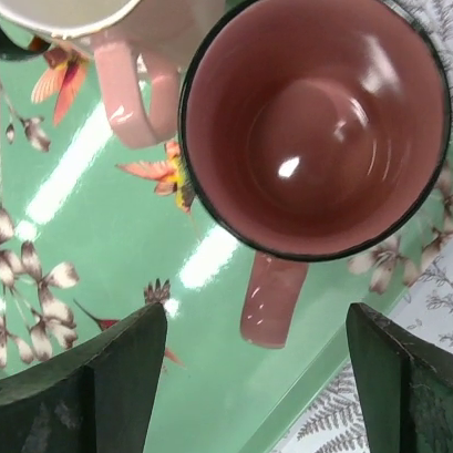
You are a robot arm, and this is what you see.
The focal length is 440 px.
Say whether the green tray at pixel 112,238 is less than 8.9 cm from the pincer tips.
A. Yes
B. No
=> B. No
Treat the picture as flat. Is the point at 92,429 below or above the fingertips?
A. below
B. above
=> A. below
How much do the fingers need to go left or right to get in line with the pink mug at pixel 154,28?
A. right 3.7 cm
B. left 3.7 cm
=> B. left 3.7 cm
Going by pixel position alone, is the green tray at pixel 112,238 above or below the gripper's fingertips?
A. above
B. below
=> A. above
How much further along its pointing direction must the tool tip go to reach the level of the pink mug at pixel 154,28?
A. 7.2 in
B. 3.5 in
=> B. 3.5 in
